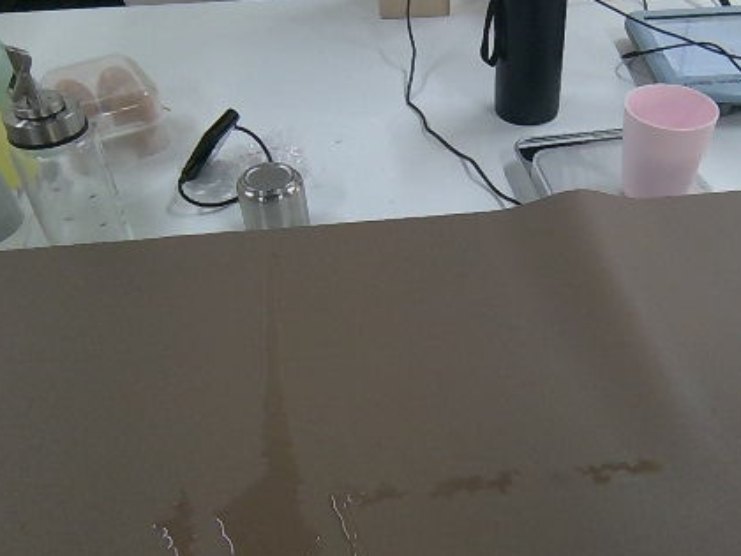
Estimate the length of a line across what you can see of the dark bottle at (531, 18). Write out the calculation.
Physical size ≈ 8.0 cm
Opposite edges: (486, 15), (566, 21)
Size in the image = √((566 − 486)² + (21 − 15)²) = 80 px
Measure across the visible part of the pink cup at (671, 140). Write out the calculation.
Physical size ≈ 6.8 cm
Opposite edges: (623, 140), (710, 140)
Size in the image = 710 − 623 = 87 px
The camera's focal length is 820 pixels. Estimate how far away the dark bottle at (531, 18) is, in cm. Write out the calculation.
Distance from the camera = focal length × physical size ÷ size in the image = 820 × 8.0 ÷ 80 = 82.0 cm
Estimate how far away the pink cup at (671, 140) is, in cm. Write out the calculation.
Distance from the camera = focal length × physical size ÷ size in the image = 820 × 6.8 ÷ 87 = 64.1 cm
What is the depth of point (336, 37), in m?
1.040
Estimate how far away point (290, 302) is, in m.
0.514
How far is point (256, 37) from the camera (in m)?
1.037
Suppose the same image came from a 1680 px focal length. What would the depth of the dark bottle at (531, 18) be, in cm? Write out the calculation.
Distance from the camera = focal length × physical size ÷ size in the image = 1680 × 8.0 ÷ 80 = 168.0 cm
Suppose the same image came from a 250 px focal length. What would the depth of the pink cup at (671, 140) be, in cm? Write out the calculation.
Distance from the camera = focal length × physical size ÷ size in the image = 250 × 6.8 ÷ 87 = 19.5 cm
